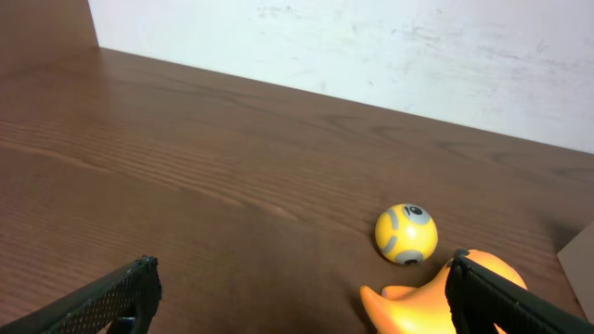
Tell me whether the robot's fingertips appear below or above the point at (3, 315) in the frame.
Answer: Above
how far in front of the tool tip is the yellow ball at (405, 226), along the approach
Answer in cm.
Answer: 15.1
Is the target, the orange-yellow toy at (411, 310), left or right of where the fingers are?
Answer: right
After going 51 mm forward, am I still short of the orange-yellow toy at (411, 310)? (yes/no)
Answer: Yes
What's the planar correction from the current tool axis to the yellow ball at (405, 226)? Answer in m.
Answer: 0.097 to the right / 0.097 down
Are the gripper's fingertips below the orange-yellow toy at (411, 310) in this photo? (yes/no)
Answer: No
